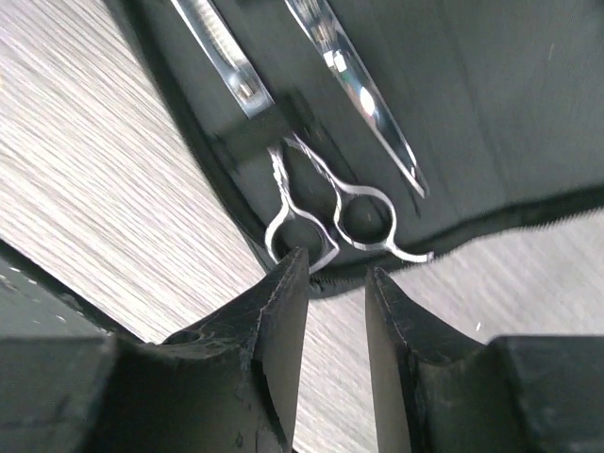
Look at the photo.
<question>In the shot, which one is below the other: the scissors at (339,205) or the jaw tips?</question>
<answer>the jaw tips</answer>
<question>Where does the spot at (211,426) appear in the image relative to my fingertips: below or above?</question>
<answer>below</answer>
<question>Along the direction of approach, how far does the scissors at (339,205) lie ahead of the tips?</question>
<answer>3.7 cm</answer>
